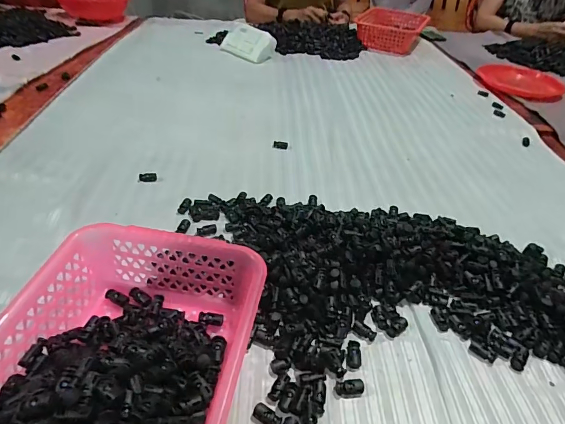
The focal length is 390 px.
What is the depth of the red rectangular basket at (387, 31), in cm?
128.7
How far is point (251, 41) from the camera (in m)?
1.101
